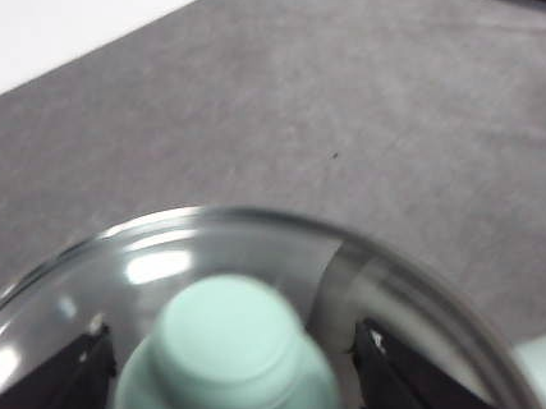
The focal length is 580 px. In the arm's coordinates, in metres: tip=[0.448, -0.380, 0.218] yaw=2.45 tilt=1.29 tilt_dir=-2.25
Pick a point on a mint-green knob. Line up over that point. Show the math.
Mint-green knob: pixel (228, 385)
Going straight down, the gripper lands at: (239, 340)
Gap right in the image ≈ -0.001 m
Gap up in the image ≈ -0.014 m
Image right, in the arm's axes = (cos(yaw), sin(yaw)) = (cos(2.45), sin(2.45)) = (-0.770, 0.638)
Image up, in the arm's axes = (-sin(yaw), cos(yaw)) = (-0.638, -0.770)
Move = gap right × image right + gap up × image up = -0.001 × (-0.770, 0.638) + (-0.014) × (-0.638, -0.770) = (0.010, 0.010) m
Goal = tip + move = (0.448, -0.380) + (0.010, 0.010) = (0.458, -0.370) m
Length of the move = √(0.010² + 0.010²) = 0.014 m
Lined up already (within 0.02 m)? 0.014 < 0.02, so yes
